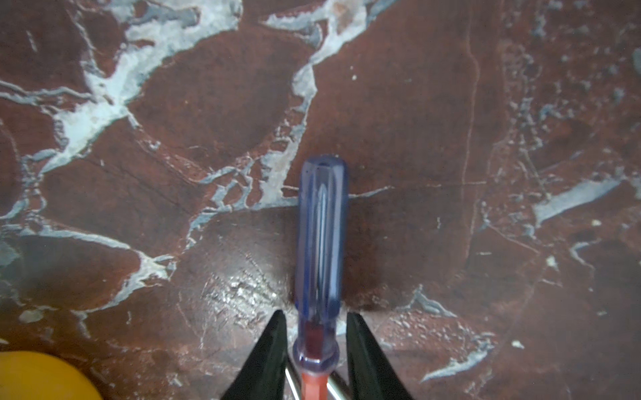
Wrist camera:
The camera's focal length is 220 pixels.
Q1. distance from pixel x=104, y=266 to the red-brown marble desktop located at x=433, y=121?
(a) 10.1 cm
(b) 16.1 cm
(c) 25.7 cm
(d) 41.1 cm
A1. b

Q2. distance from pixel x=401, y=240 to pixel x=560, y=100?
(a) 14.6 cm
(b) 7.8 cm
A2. b

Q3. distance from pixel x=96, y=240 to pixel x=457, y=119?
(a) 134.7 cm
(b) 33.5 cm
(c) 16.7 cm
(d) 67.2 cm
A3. c

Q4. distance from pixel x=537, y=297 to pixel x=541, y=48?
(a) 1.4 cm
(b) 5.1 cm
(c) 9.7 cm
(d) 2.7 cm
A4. c

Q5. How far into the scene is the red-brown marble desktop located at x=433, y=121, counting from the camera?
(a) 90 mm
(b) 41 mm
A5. a

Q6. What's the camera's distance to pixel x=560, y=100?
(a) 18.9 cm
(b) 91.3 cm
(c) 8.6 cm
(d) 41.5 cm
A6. c

